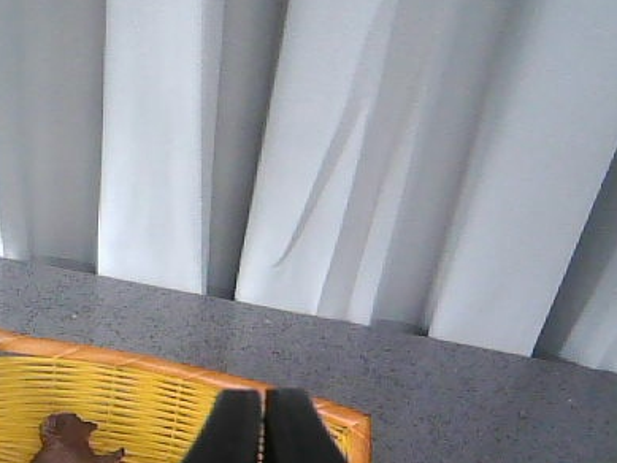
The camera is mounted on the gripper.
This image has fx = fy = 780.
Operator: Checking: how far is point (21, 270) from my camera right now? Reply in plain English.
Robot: About 0.702m.
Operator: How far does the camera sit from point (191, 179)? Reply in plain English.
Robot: Estimated at 0.648m.
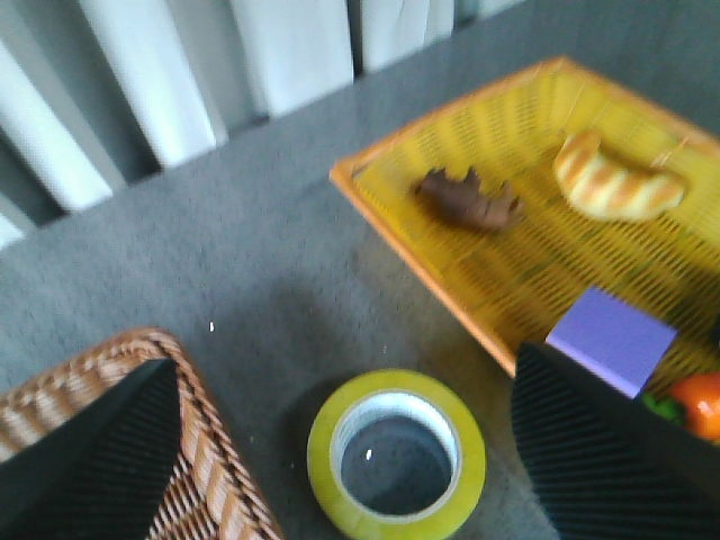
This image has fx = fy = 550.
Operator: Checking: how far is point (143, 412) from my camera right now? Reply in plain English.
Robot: About 0.090m.
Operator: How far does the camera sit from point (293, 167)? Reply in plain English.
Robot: Estimated at 0.581m.
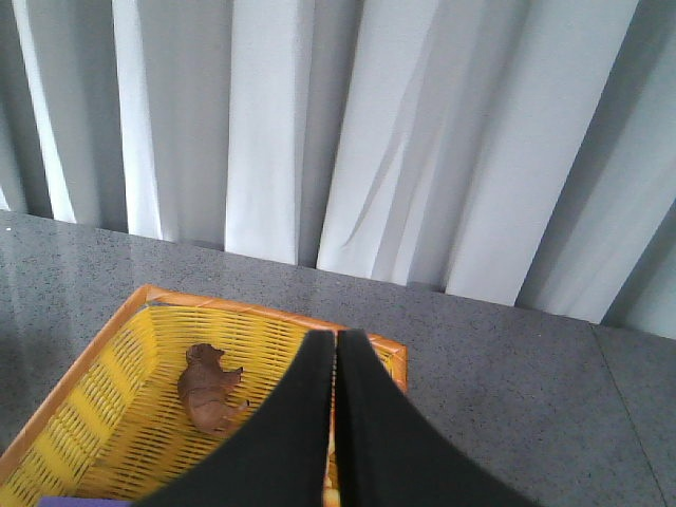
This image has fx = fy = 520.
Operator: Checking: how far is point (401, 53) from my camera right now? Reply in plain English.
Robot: About 0.532m.
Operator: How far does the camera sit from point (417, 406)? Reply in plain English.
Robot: Estimated at 0.563m.
